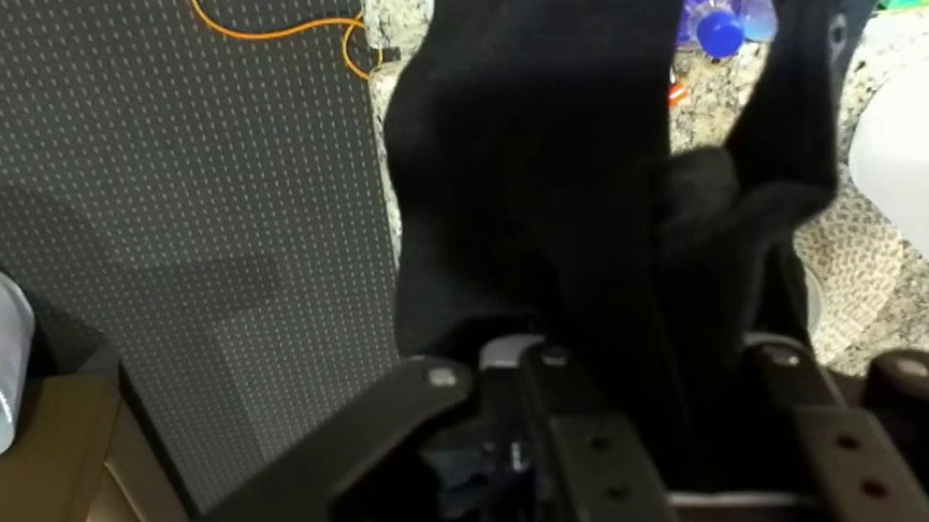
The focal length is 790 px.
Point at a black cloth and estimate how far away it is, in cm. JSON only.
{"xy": [601, 243], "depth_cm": 13.3}
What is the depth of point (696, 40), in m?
0.596
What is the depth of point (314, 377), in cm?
224.2
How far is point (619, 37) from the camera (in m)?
0.136
